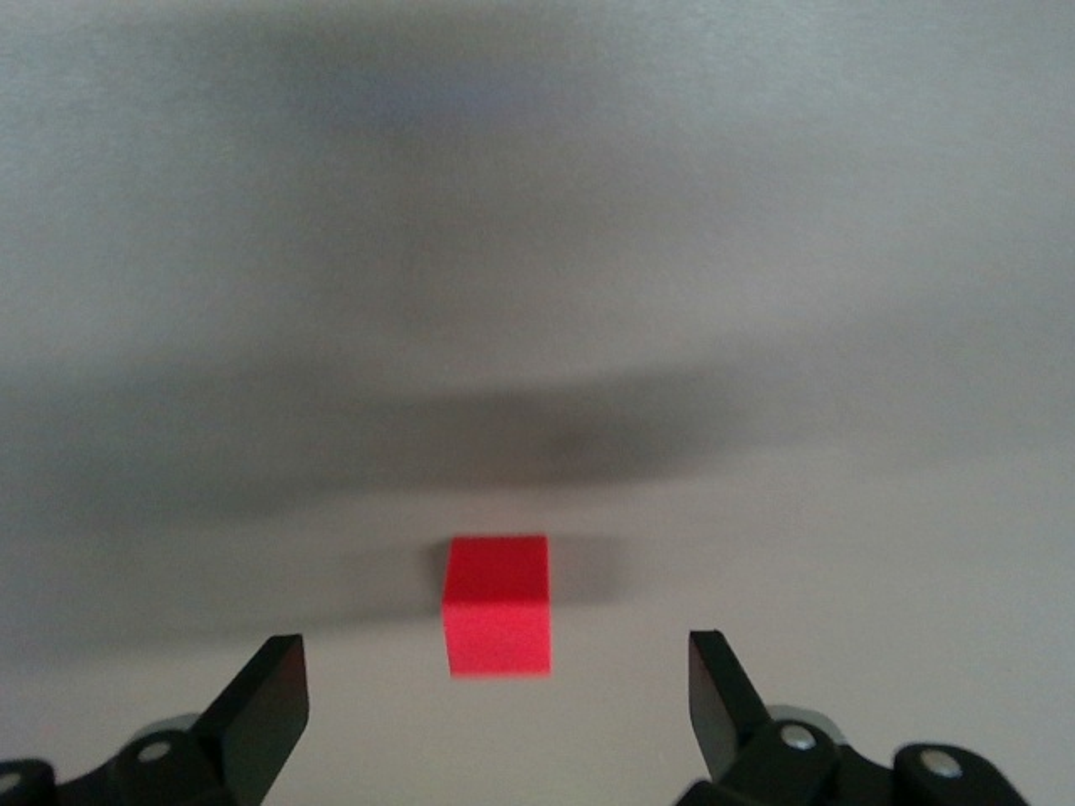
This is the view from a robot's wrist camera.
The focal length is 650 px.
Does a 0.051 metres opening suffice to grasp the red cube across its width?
yes
